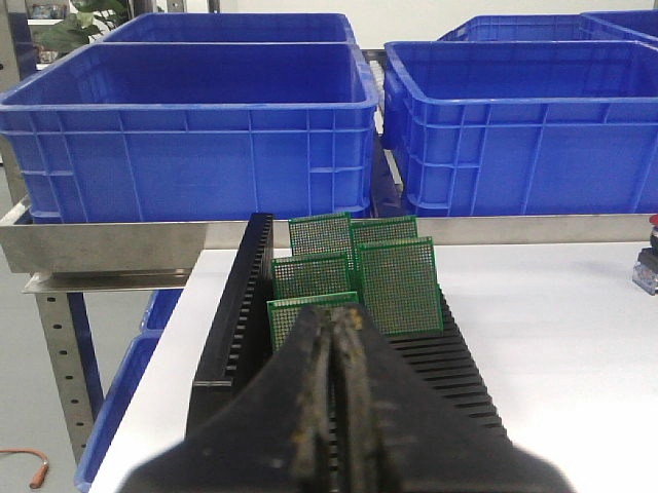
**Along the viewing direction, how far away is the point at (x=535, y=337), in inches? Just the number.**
18

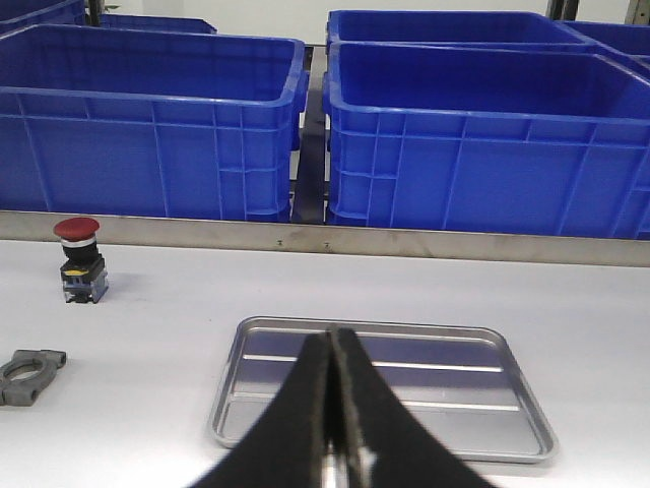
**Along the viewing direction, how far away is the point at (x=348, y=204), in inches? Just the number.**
23

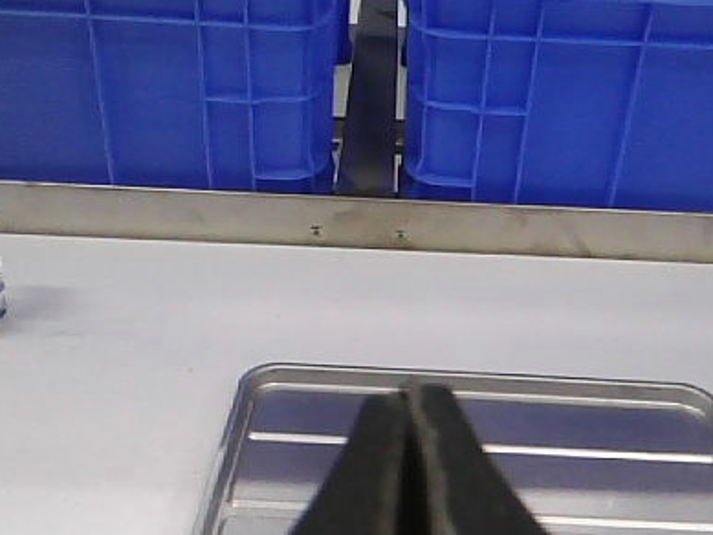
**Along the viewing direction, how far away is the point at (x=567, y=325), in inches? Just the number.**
21

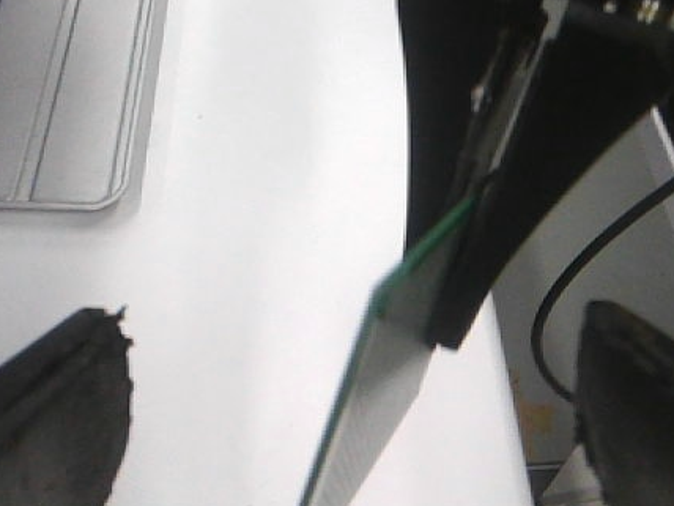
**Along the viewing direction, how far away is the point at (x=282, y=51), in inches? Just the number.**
18

